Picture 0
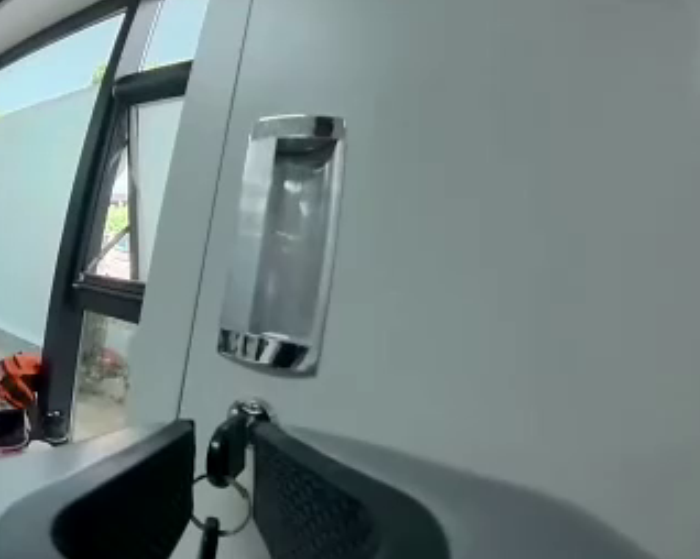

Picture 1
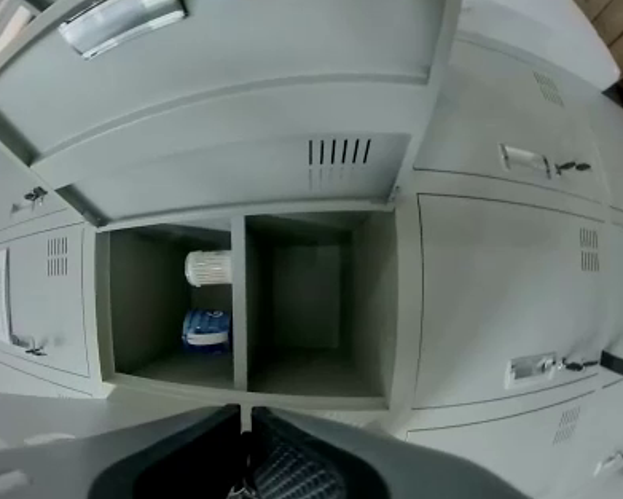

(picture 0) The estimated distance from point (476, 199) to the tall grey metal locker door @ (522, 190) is 0.7 inches.
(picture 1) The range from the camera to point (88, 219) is 9.8 inches.
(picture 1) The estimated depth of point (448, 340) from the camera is 10.8 inches.
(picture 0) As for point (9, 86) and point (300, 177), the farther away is point (9, 86).
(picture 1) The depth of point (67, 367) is 9.3 inches.
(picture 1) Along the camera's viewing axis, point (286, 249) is 26.5 inches out.
